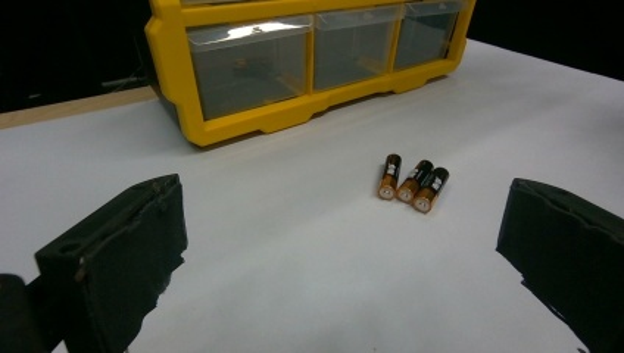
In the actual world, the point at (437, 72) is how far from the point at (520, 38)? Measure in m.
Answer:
approx. 1.013 m
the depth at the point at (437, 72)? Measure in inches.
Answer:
approx. 17.3 in
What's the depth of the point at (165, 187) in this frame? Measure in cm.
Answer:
approx. 8.2 cm
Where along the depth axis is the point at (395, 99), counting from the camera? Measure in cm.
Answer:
approx. 40.4 cm
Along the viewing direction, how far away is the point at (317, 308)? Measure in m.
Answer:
approx. 0.181 m
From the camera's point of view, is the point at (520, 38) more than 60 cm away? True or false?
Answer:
true
